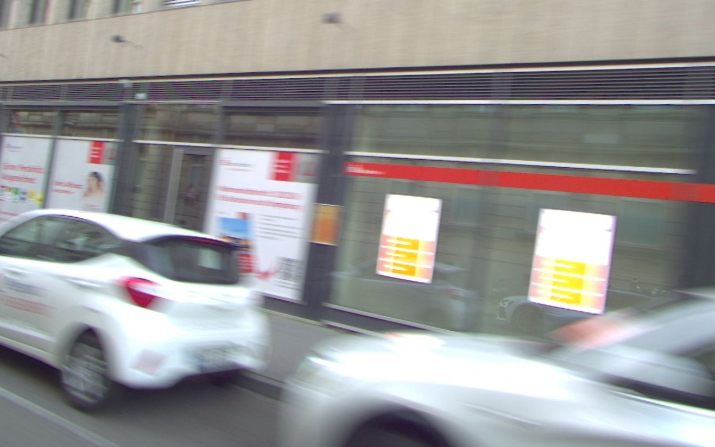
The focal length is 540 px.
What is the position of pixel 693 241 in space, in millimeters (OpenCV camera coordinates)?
(3854, 202, 6227)

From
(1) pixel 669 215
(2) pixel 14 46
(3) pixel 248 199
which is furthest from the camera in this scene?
(2) pixel 14 46

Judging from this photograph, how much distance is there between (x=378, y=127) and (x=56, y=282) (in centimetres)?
589

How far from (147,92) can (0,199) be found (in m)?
5.56

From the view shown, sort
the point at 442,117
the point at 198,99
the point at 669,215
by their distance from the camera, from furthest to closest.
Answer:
1. the point at 198,99
2. the point at 442,117
3. the point at 669,215

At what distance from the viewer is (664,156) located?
7.03 m

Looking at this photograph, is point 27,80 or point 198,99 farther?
point 27,80

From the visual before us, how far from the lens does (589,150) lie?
7.44 meters

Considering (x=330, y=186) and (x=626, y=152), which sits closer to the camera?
(x=626, y=152)

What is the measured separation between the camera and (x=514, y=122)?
802 centimetres

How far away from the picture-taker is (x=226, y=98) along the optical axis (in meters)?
9.92

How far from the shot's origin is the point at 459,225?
824 cm

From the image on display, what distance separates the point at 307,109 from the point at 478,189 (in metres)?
3.04

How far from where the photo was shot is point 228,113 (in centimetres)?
996

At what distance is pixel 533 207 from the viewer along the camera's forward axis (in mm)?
7726

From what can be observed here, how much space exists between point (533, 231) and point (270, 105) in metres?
4.76

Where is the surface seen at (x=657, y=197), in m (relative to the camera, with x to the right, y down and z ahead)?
(3.57, -0.29, 6.44)

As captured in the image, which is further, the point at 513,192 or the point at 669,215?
the point at 513,192

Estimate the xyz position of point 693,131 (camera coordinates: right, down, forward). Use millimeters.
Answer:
(3906, -1033, 6319)

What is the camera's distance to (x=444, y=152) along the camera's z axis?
8505mm

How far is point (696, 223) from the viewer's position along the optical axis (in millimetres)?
6249

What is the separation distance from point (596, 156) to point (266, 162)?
5218 millimetres

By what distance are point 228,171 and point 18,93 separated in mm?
7533
